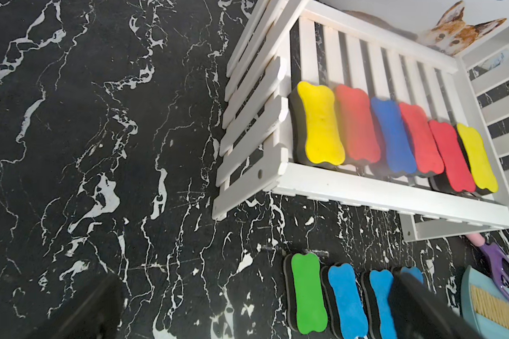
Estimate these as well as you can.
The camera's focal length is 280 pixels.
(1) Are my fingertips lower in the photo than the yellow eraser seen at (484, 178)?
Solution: Yes.
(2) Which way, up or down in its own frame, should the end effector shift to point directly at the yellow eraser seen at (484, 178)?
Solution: You'd move down.
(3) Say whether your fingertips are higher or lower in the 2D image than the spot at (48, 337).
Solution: In the 2D image, the fingertips appear higher than the spot at (48, 337).
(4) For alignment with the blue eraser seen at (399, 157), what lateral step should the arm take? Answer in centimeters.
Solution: Approximately 12.7 centimeters right.
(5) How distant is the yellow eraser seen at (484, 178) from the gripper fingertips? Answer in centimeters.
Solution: 30.3 centimeters from the fingertips.
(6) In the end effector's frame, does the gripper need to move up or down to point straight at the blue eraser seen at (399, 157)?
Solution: Go down.
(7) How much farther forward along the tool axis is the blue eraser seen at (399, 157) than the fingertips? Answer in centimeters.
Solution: Approximately 15.1 centimeters.
